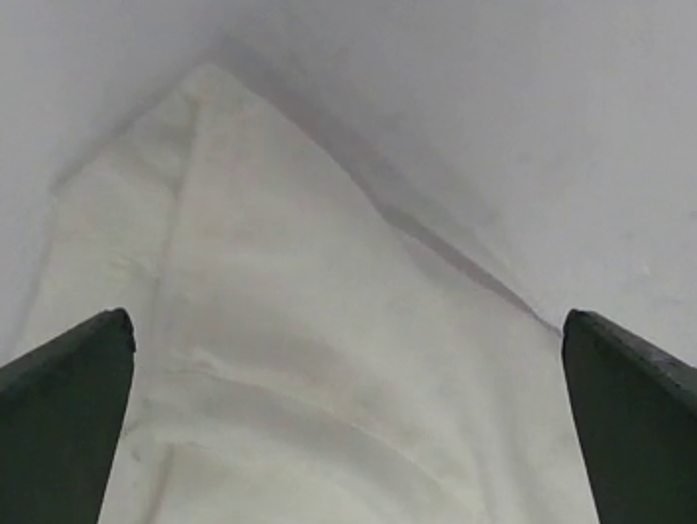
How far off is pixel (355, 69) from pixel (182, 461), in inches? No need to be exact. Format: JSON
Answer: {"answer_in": 6}
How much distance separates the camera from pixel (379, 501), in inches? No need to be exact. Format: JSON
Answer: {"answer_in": 10}
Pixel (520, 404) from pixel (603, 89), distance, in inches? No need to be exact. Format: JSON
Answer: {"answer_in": 4}
